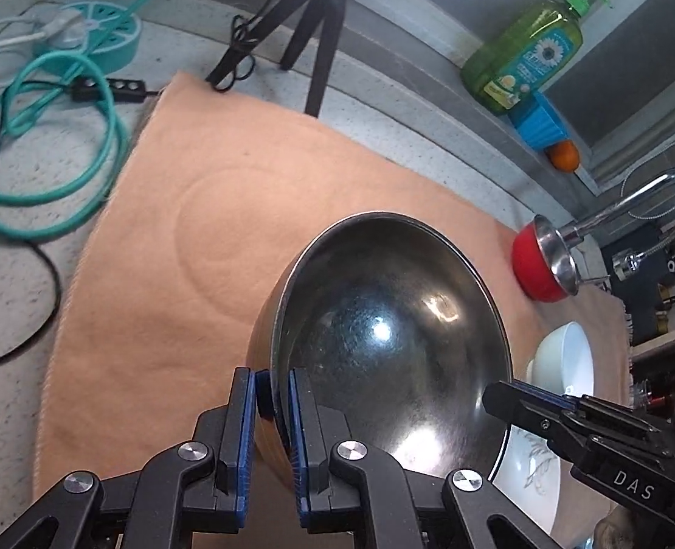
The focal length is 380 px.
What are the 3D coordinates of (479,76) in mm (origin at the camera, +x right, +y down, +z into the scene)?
(217, -280, 461)

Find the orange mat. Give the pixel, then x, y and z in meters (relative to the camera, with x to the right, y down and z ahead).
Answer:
(219,243), at (-0.075, -0.020, 0.230)

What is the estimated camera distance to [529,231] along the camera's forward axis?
405 millimetres

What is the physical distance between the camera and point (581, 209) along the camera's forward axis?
65.1cm

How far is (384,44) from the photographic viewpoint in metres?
0.406

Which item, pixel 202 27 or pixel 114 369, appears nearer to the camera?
pixel 114 369

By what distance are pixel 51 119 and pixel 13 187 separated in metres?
0.076

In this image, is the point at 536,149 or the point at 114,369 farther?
the point at 536,149

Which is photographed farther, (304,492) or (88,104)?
(88,104)

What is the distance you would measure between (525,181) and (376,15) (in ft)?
1.203

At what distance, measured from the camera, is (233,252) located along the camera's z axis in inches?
9.17

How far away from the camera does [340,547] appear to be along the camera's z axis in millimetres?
196

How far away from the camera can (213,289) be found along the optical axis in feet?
0.709

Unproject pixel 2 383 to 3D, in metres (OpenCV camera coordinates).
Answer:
(-0.194, 0.066, 0.147)

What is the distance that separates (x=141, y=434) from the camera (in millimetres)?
163

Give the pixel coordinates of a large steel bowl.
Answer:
[389,340]

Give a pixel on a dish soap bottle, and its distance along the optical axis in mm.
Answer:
[529, 54], 398 mm

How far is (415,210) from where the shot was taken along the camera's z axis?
36.1cm

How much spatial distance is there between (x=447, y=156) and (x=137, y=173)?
450mm

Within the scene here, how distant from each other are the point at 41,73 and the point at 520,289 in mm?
560

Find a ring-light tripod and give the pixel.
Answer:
(322, 17)
